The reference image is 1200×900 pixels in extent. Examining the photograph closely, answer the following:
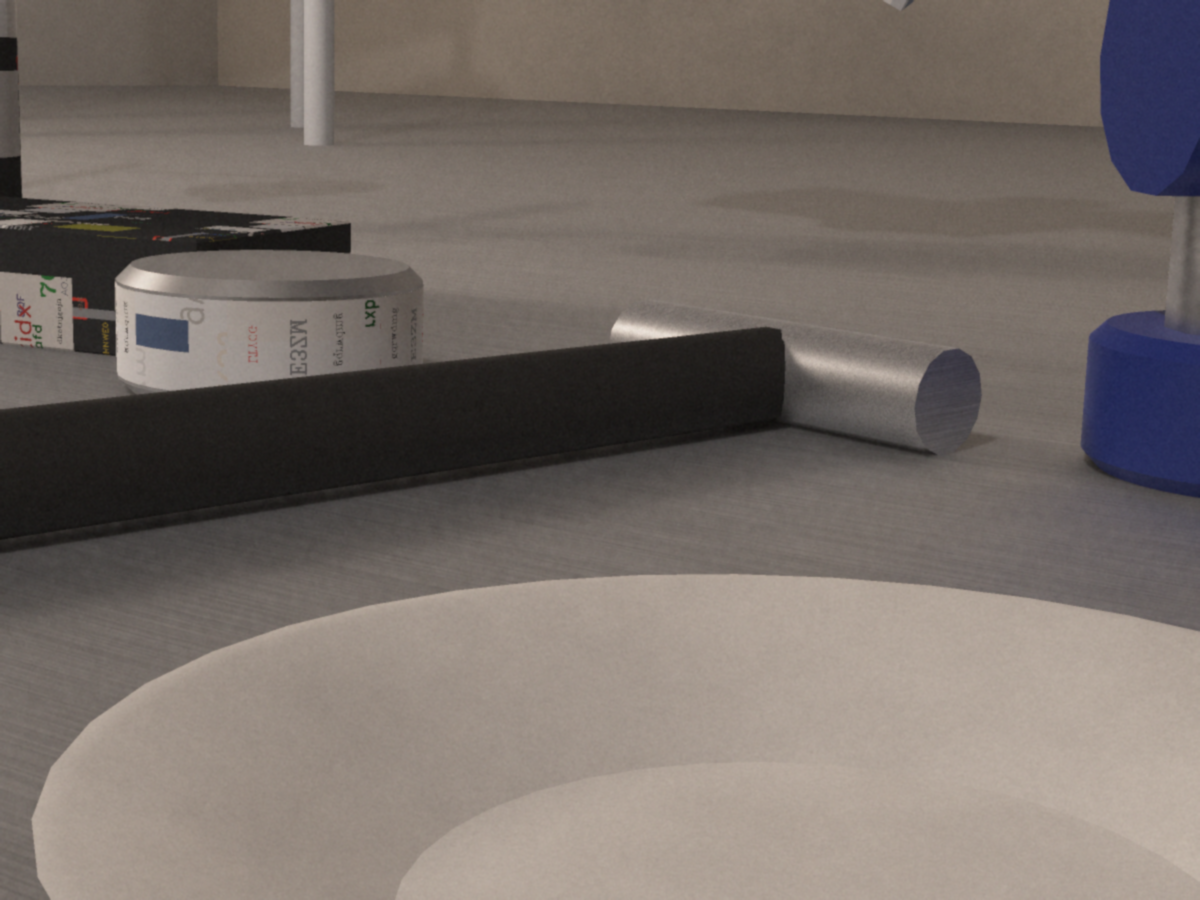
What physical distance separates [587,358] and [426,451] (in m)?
0.055

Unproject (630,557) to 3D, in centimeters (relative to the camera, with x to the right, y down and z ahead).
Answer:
(0.6, 2.1, 38.6)

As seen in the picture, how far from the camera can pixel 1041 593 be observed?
0.369m

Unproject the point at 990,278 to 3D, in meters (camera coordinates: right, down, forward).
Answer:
(0.176, -0.077, 0.892)

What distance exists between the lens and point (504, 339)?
667mm

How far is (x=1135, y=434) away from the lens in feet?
1.507

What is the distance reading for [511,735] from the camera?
0.855ft

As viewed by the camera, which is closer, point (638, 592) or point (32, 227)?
point (638, 592)

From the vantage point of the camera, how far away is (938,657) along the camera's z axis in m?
0.280

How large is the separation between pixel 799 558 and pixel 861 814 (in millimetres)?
143

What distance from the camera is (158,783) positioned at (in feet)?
0.714

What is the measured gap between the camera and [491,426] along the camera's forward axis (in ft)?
1.474

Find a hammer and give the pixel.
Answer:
[473, 415]

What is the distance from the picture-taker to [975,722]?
269 millimetres

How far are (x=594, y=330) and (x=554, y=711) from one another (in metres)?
0.434

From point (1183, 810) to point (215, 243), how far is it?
0.415 m

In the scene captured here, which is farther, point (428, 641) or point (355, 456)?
point (355, 456)

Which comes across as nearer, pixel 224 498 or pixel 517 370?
pixel 224 498
